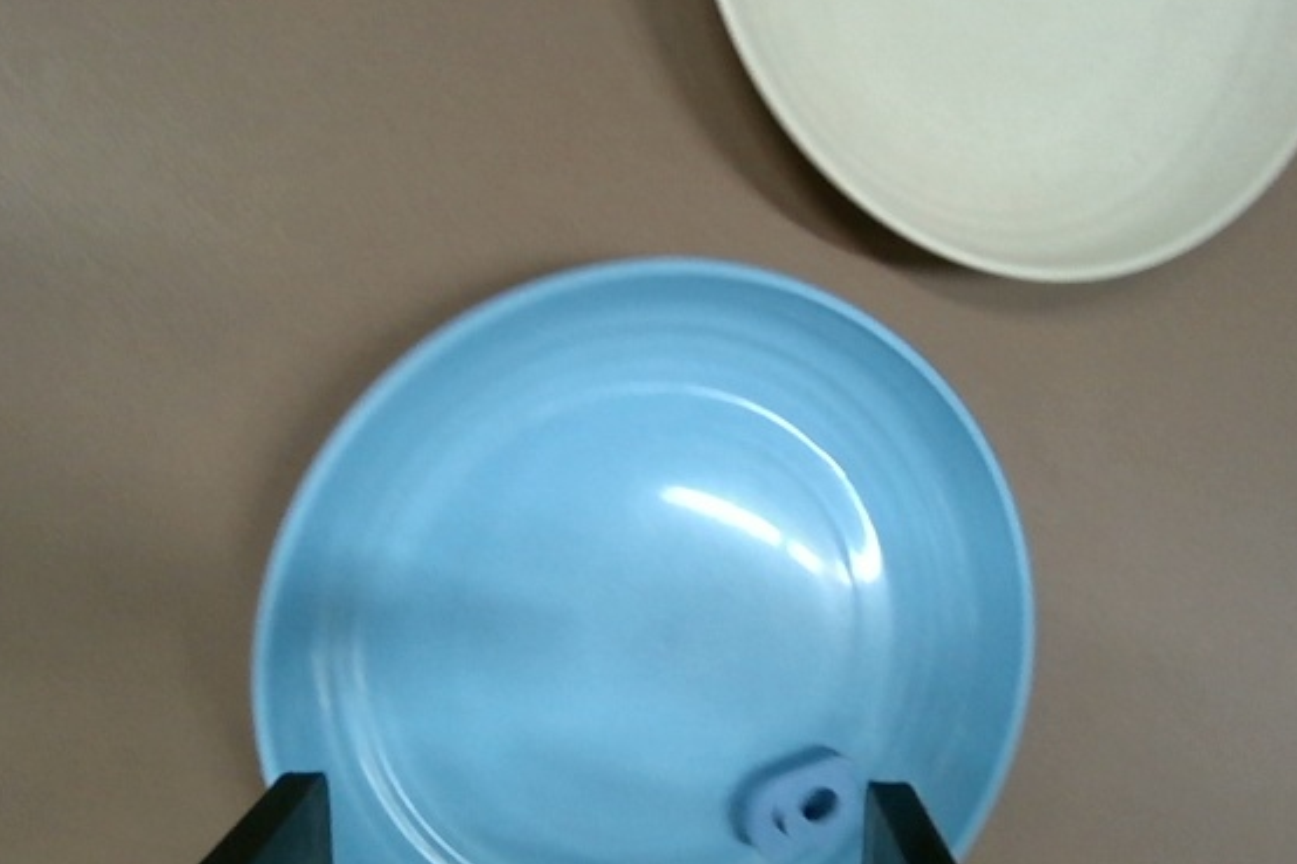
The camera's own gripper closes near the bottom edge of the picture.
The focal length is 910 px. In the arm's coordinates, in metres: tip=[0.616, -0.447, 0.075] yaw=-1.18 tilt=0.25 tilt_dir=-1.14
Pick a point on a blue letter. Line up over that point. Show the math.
Blue letter: at (792, 799)
Going straight down, the gripper lands at: (543, 695)
Error right in the picture ≈ 0.068 m
Error up in the picture ≈ -0.034 m
Picture right, in the arm's axes = (cos(yaw), sin(yaw)) = (cos(-1.18), sin(-1.18)) = (0.381, -0.925)
Picture up, in the arm's axes = (-sin(yaw), cos(yaw)) = (0.925, 0.381)
Move = error right × picture right + error up × picture up = 0.068 × (0.381, -0.925) + (-0.034) × (0.925, 0.381) = (-0.006, -0.076) m
Goal = tip + move = (0.616, -0.447) + (-0.006, -0.076) = (0.610, -0.523) m
Length of the move = √((-0.006)² + (-0.076)²) = 0.076 m
Already lined up (within 0.02 m)? 0.076 ≥ 0.02, so no
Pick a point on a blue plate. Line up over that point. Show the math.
Blue plate: at (485, 614)
Going straight down, the gripper lands at: (543, 695)
Error right in the picture ≈ -0.014 m
Error up in the picture ≈ 0.024 m
Picture right, in the arm's axes = (cos(yaw), sin(yaw)) = (cos(-1.18), sin(-1.18)) = (0.381, -0.925)
Picture up, in the arm's axes = (-sin(yaw), cos(yaw)) = (0.925, 0.381)
Move = error right × picture right + error up × picture up = -0.014 × (0.381, -0.925) + 0.024 × (0.925, 0.381) = (0.017, 0.022) m
Goal = tip + move = (0.616, -0.447) + (0.017, 0.022) = (0.633, -0.425) m
Length of the move = √(0.017² + 0.022²) = 0.028 m
Already lined up (within 0.02 m)? 0.028 ≥ 0.02, so no
